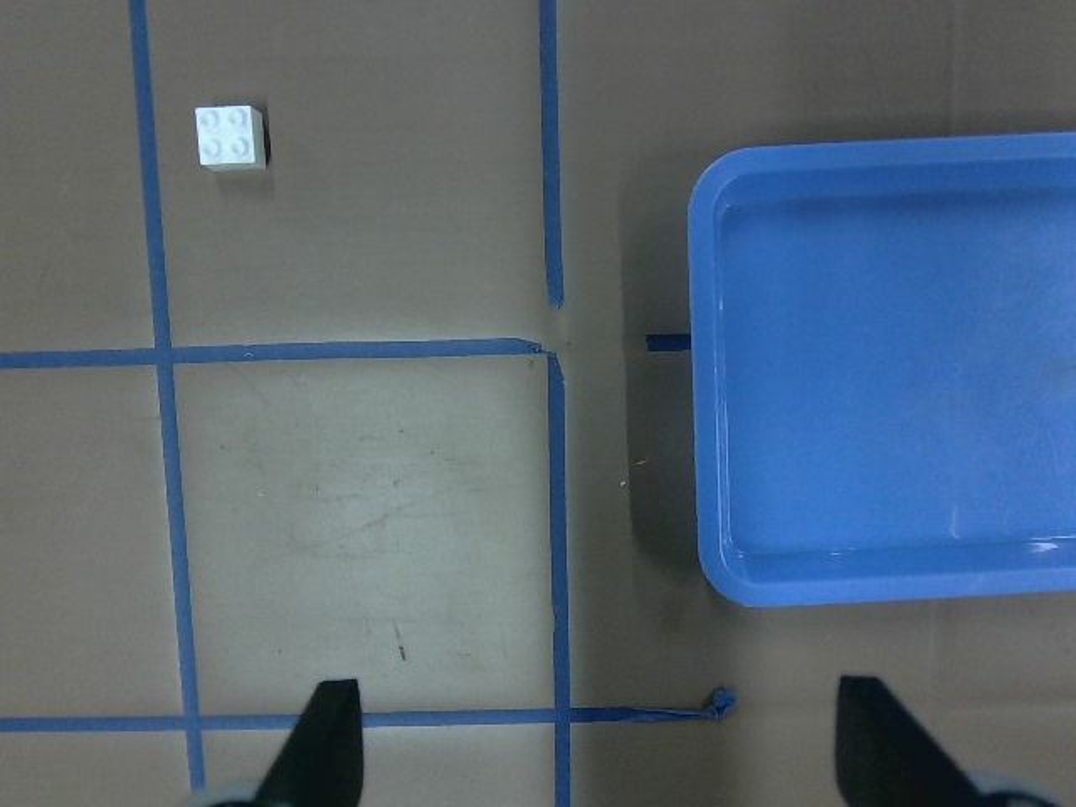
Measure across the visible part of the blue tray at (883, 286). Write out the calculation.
True size ≈ 26.4 cm
Edges: (880, 141), (895, 598)
Size in the image = sqrt((895 - 880)^2 + (598 - 141)^2) = 457 px
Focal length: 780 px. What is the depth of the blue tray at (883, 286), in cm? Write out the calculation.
Depth = focal length * true size / size in the image = 780 * 26.4 / 457 = 45.1 cm
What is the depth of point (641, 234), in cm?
47.0
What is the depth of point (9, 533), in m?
0.494
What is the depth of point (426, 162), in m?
0.467
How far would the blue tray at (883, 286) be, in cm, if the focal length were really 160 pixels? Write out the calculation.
Depth = focal length * true size / size in the image = 160 * 26.4 / 457 = 9.2 cm
